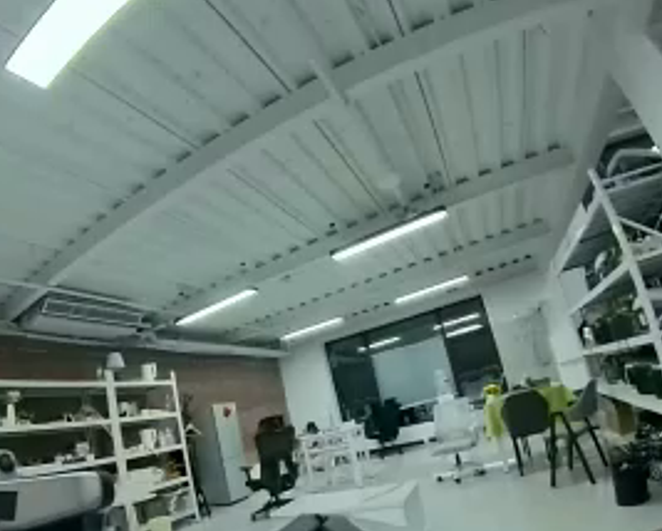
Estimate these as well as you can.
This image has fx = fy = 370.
The distance from the camera to pixel column 38, row 174 is 2.20 meters.
Of pixel column 259, row 189 and pixel column 266, row 43, the one with the larger depth is pixel column 259, row 189.
Measured from the camera, pixel column 45, row 264 is 3.15 meters away.
